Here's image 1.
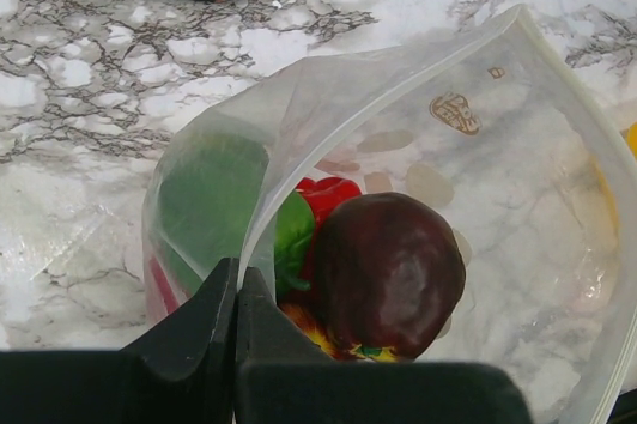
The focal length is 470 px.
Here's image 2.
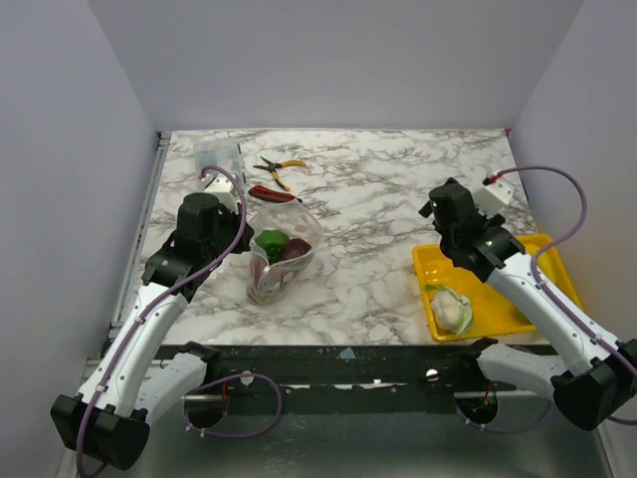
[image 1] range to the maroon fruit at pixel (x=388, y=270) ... 21.3 centimetres.
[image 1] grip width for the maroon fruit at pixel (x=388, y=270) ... 7.5 centimetres.
